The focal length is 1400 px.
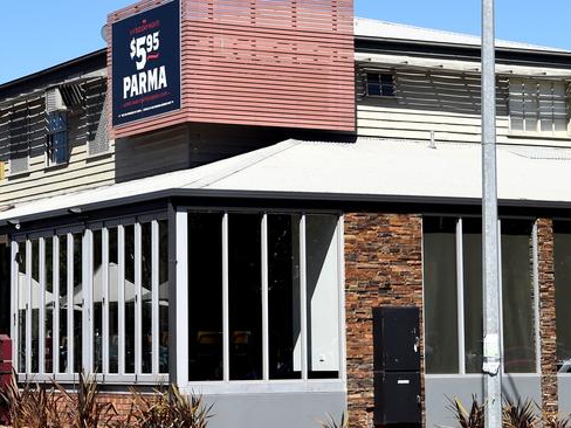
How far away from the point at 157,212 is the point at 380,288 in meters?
4.18

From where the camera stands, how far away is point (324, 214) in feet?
80.6

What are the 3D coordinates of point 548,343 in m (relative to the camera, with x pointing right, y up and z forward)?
(4.84, -2.38, 25.89)

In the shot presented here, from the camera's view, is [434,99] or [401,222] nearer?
[401,222]

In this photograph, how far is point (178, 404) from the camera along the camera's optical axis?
2248cm

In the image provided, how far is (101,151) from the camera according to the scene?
104 feet

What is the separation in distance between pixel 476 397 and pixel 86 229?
7.82 m

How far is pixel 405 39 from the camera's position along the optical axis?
31.1 meters

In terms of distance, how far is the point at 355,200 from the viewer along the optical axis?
24513 mm

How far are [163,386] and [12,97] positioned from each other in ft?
46.7

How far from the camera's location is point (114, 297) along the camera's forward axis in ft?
82.9

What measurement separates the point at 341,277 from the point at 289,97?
560 centimetres

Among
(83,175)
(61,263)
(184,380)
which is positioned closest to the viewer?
(184,380)

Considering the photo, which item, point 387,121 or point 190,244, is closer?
point 190,244

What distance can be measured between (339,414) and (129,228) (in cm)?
498

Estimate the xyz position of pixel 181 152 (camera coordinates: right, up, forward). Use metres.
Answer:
(-2.10, 1.25, 28.46)

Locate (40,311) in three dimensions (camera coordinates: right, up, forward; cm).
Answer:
(-486, -194, 2778)

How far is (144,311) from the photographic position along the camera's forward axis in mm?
24274

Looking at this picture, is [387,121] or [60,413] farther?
[387,121]

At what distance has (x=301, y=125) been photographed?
28708 millimetres

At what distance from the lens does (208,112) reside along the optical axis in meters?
27.9

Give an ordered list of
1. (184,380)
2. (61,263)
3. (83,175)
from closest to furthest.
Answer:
(184,380), (61,263), (83,175)

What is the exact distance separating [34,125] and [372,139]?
9.52 metres
